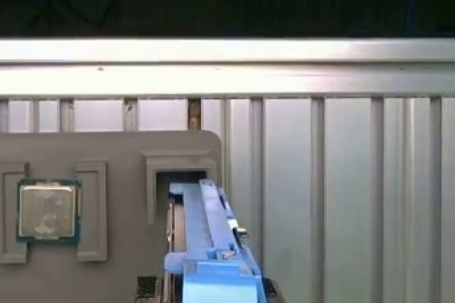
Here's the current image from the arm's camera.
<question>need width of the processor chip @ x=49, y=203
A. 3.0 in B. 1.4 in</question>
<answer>B</answer>
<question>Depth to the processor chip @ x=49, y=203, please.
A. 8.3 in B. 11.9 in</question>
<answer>B</answer>
